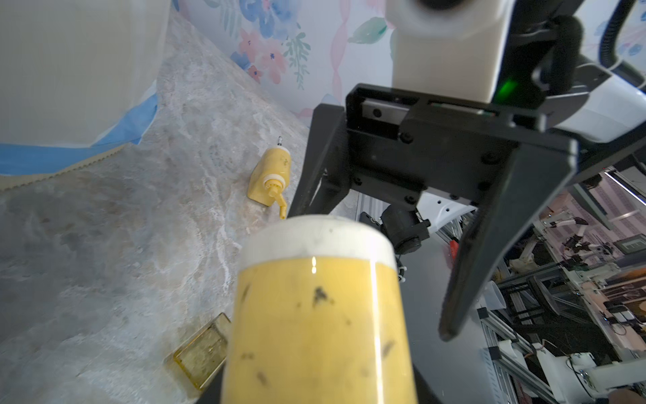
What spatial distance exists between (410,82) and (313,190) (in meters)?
0.076

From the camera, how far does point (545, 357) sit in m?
0.714

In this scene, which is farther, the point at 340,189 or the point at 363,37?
the point at 363,37

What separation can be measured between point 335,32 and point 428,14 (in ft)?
1.768

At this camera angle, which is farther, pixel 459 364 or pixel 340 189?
pixel 459 364

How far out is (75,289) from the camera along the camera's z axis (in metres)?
0.214

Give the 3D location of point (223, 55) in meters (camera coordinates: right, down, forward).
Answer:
(-0.234, -0.345, 0.557)

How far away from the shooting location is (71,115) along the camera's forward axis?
0.538 ft

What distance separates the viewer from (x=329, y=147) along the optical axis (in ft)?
0.410

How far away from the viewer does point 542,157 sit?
8.8 cm

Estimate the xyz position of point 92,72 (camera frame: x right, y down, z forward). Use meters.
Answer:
(-0.155, -0.085, 0.155)

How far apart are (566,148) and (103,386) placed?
1.135 ft

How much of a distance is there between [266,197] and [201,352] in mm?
215

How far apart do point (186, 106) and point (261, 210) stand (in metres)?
0.224

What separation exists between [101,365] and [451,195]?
1.036ft

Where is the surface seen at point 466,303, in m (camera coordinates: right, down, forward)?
(0.055, 0.034, 0.084)

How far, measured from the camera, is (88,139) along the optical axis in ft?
0.638

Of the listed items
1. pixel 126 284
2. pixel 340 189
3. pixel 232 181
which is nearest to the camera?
pixel 340 189

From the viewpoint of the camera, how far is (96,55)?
14.9 centimetres

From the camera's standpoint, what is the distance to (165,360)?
0.227 meters

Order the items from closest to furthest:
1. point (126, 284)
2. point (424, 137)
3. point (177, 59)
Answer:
point (424, 137), point (126, 284), point (177, 59)

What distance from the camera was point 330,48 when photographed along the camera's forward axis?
55.1cm

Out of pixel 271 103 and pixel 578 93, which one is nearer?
pixel 578 93
